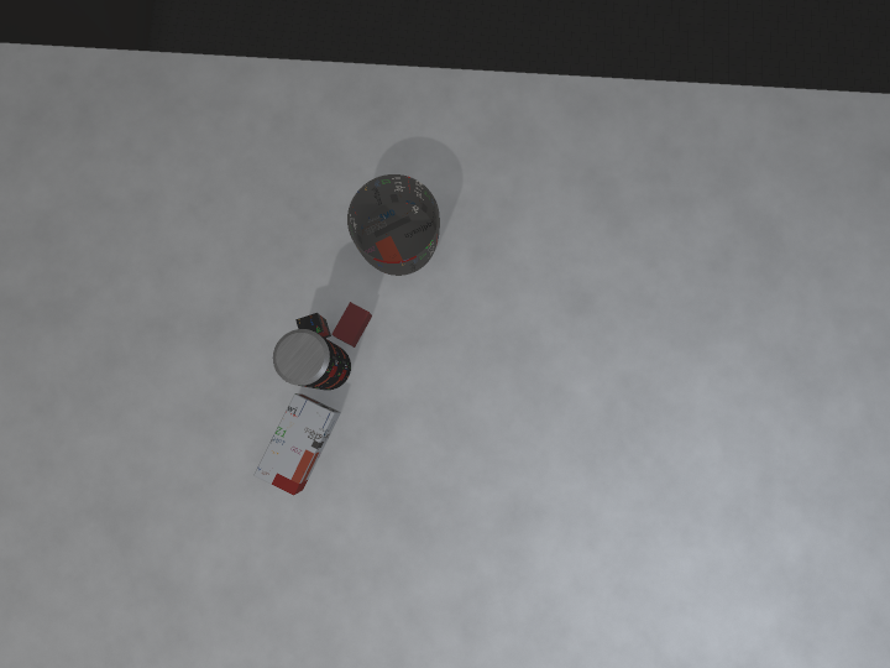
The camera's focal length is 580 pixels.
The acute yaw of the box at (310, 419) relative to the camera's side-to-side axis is 65 degrees.
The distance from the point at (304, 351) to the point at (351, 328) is 11.5cm.
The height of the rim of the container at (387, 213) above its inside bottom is 6.9cm.
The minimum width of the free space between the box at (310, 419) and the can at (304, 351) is 1.4cm.
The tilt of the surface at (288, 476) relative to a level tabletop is 0 degrees.
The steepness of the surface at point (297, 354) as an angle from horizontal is 0 degrees.
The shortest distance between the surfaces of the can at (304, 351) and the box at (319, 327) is 0.7cm.
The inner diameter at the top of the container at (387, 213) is 9.5cm.
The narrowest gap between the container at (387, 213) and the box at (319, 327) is 8.0cm.
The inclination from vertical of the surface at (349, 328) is 90 degrees.
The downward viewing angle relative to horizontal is 83 degrees.
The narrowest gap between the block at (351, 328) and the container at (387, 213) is 4.8cm.
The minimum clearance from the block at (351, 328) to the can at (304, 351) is 0.7cm.
